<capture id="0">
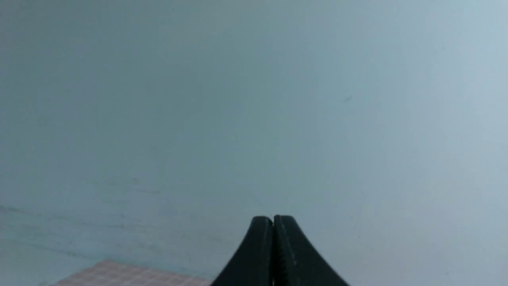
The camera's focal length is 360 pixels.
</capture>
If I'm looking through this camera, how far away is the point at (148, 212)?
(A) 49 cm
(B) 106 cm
(A) 49 cm
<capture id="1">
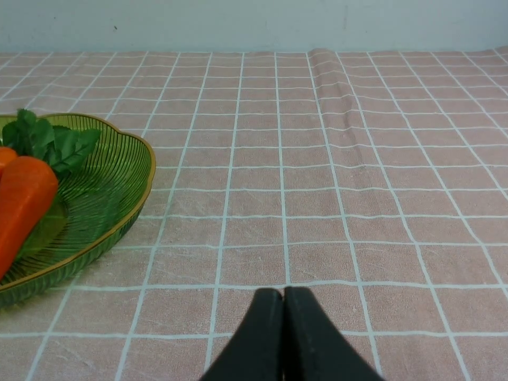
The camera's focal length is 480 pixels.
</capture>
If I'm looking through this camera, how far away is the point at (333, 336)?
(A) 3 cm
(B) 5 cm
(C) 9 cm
(C) 9 cm
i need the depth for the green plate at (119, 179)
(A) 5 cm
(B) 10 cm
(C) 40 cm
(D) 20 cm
(C) 40 cm
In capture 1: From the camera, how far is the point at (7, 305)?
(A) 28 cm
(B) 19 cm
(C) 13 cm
(A) 28 cm
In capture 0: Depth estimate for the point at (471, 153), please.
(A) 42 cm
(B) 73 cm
(A) 42 cm
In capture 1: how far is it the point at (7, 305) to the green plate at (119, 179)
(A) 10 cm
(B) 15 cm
(B) 15 cm
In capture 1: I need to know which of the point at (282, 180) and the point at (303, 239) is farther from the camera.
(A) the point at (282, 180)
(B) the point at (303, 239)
(A) the point at (282, 180)
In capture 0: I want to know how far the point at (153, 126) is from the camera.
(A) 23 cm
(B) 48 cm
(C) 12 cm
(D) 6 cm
(B) 48 cm
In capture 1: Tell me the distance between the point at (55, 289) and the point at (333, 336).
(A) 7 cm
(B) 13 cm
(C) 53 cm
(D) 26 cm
(D) 26 cm
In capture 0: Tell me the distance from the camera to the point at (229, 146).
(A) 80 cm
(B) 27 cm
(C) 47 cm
(C) 47 cm
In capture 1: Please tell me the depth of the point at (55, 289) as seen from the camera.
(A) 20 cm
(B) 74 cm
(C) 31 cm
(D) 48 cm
(C) 31 cm
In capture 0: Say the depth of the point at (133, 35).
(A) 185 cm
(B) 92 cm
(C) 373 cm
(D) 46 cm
(D) 46 cm
